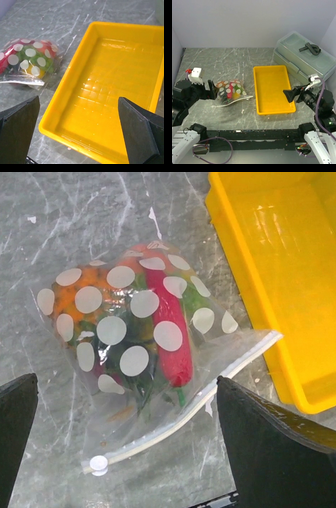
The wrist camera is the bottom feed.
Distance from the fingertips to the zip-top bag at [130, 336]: 14.7 cm.
